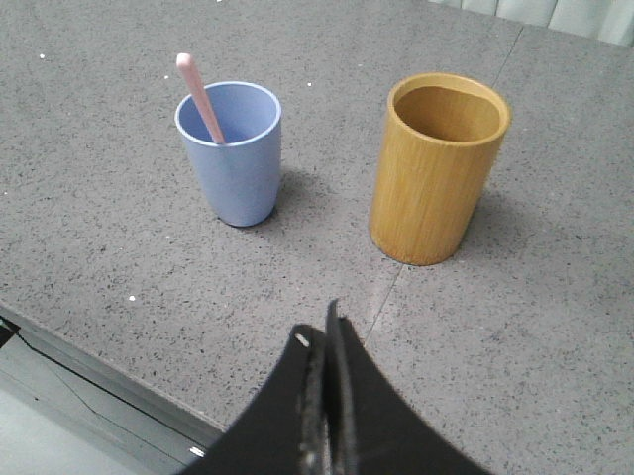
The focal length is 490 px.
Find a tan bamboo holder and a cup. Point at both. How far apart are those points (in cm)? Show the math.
Tan bamboo holder: pixel (448, 123), depth ≈ 37.8 cm
Cup: pixel (236, 170), depth ≈ 36.1 cm
Gap in the image plane ≈ 16.6 cm
Depth gap = 37.8 − 36.1 = 1.7 cm
Distance = √(gap in the image plane² + depth gap²) = √(16.6² + 1.7²) = 16.7 cm
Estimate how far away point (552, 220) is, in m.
0.439
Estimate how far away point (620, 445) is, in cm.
31.4
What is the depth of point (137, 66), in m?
0.594
